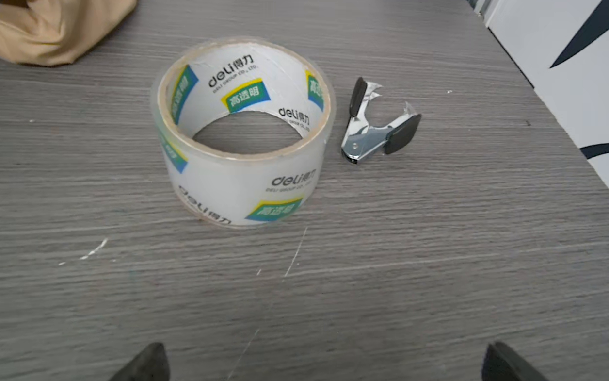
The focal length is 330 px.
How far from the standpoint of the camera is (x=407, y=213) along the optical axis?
0.635 feet

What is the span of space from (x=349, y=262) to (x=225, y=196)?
7.1 cm

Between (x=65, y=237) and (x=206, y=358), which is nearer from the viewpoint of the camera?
(x=206, y=358)

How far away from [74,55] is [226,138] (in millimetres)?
115

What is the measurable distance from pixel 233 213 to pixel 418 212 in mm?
108

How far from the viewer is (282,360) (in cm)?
14.3

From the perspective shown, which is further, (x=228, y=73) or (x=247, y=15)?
(x=247, y=15)

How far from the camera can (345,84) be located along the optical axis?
25.5 cm

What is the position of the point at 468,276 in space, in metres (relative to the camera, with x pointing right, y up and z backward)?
(0.091, -0.044, -0.175)

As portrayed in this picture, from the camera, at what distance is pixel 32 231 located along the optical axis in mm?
162

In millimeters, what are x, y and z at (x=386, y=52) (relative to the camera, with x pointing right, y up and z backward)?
(76, 121, -292)

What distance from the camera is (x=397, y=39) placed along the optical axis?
0.306m

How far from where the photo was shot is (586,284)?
18.3 cm

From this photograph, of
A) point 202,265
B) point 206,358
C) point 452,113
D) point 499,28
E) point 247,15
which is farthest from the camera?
point 499,28

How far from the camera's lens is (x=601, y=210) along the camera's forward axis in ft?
0.710

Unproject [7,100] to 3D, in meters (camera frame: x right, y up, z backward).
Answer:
(-0.173, 0.050, -0.203)

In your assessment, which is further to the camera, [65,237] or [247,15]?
[247,15]

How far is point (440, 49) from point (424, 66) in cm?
3.9

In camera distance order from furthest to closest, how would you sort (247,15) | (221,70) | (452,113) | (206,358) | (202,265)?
(247,15) → (452,113) → (221,70) → (202,265) → (206,358)

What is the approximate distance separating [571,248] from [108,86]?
1.025 feet

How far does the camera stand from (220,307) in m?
0.153

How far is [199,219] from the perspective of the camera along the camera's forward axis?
17.5 centimetres

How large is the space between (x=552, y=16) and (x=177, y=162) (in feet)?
1.392
